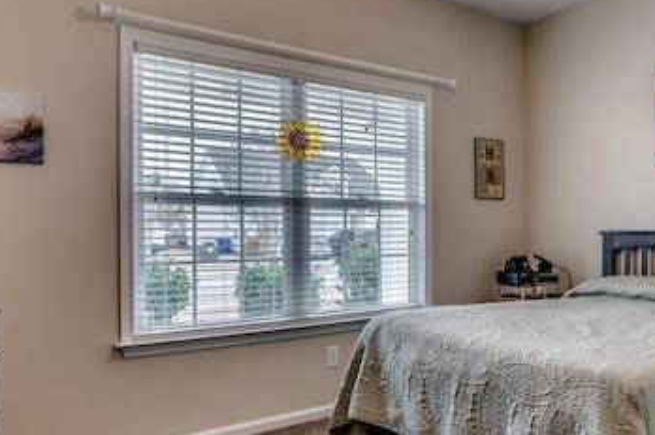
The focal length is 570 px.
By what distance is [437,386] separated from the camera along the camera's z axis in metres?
2.07

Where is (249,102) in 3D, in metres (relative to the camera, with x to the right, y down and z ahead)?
(-0.41, -0.63, 3.20)

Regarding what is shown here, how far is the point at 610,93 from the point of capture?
3555 mm

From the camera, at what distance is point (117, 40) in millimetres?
2868

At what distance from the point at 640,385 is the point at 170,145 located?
241 cm

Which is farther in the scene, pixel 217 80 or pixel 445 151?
pixel 445 151

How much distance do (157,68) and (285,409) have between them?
76.8 inches

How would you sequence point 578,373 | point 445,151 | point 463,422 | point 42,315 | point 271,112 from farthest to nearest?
point 445,151 → point 271,112 → point 42,315 → point 463,422 → point 578,373

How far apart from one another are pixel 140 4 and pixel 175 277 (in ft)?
4.45

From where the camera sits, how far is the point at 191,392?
3045 mm

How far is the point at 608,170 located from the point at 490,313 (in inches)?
69.7

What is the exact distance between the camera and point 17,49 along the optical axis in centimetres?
268

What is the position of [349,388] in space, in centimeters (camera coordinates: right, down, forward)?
(11, 76, 255)

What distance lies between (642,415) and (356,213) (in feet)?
7.60

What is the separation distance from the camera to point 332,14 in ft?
11.2

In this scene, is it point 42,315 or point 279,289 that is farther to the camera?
point 279,289

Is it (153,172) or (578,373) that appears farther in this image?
(153,172)

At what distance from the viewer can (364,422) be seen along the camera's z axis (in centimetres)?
249

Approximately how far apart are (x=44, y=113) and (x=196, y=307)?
114 cm

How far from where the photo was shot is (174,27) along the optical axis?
2.94 m

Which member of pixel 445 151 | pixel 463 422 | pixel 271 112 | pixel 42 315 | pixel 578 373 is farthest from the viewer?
pixel 445 151

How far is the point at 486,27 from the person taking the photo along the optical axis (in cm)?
407

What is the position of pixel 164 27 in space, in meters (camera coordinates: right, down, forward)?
(-0.78, -0.94, 2.93)
